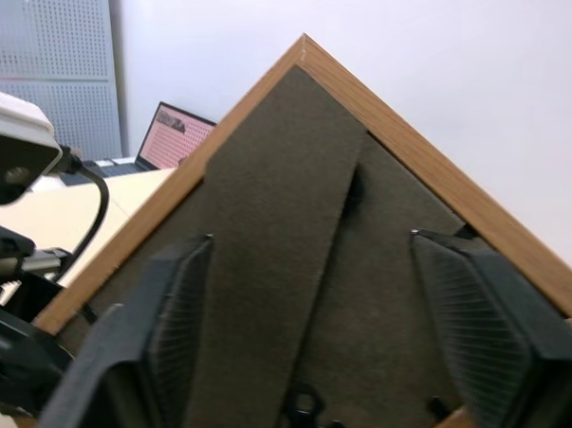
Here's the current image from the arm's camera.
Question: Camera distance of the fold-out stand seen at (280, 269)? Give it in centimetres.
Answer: 10.6 cm

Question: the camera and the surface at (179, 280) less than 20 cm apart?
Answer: yes

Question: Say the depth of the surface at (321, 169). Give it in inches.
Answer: 4.1 in

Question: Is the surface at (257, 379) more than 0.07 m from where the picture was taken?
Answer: yes

